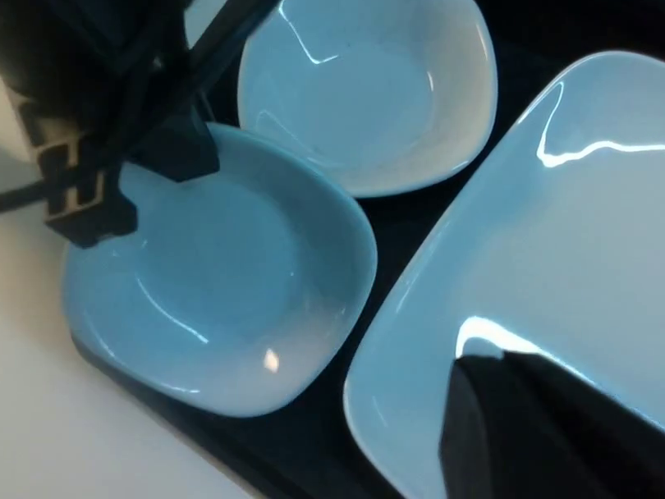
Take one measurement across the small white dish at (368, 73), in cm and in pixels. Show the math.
Physical span: about 13.1 cm
Edge pixels: (238, 90), (496, 82)
Span in pixels = sqrt((496 - 238)^2 + (90 - 82)^2) = 258 px
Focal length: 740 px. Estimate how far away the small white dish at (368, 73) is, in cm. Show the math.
Distance from the camera = focal length * physical span / span in pixels = 740 * 13.1 / 258 = 37.6 cm
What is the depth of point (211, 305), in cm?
34.9
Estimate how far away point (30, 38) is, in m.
0.226
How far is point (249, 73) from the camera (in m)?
0.403
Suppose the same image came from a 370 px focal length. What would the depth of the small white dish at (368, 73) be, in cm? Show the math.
Distance from the camera = focal length * physical span / span in pixels = 370 * 13.1 / 258 = 18.8 cm
